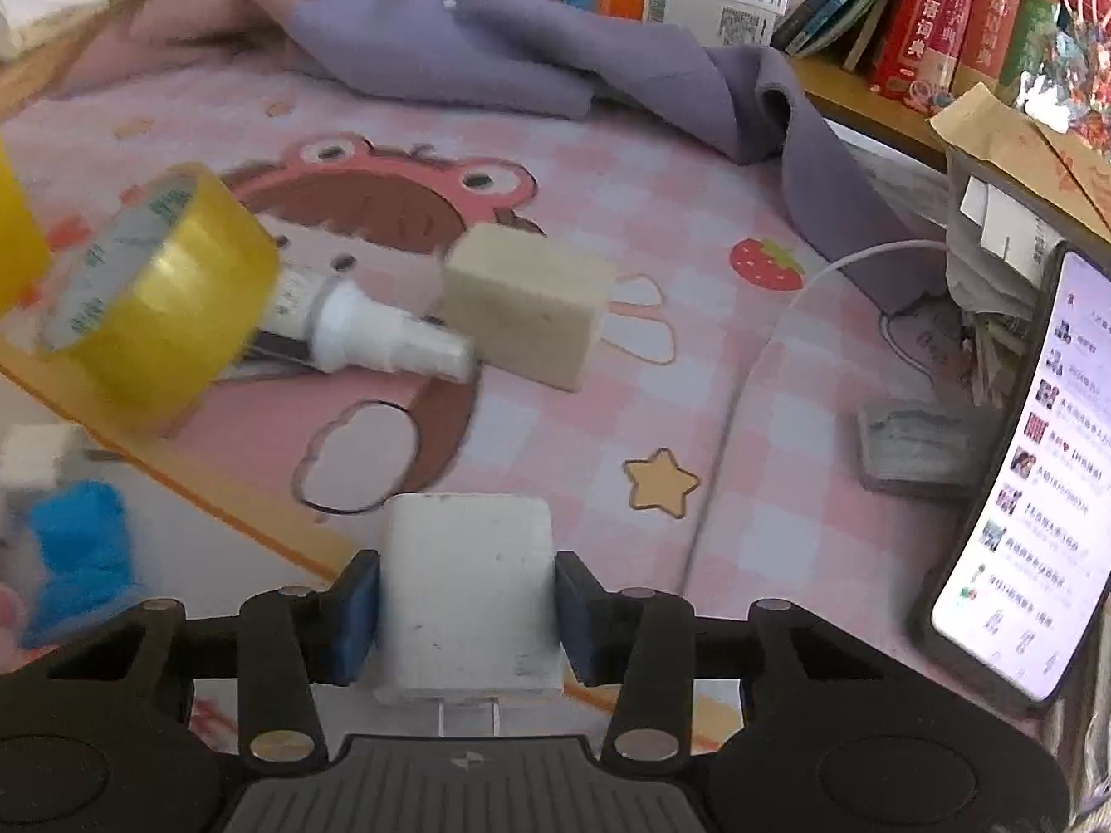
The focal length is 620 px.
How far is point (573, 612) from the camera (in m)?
0.108
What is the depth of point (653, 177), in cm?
29.4
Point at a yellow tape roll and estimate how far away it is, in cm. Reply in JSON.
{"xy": [168, 294], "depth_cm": 16.0}
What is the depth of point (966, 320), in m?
0.224
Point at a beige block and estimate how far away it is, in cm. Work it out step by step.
Position in the image: (527, 298)
Opposite edges: (444, 277), (599, 328)
Size in pixels = √((599 − 444)² + (328 − 277)²) = 163 px
Real size ≈ 5.2 cm
Distance from the camera = focal length × real size ÷ size in pixels = 620 × 5.2 ÷ 163 = 19.8 cm
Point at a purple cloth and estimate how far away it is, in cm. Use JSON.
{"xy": [453, 36], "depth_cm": 31.2}
